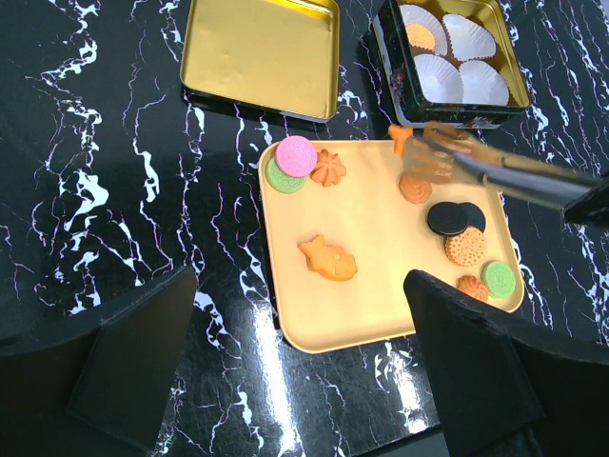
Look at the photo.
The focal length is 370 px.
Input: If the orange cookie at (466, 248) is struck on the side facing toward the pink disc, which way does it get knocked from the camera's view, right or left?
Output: right
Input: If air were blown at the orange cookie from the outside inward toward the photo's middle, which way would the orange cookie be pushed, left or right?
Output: left
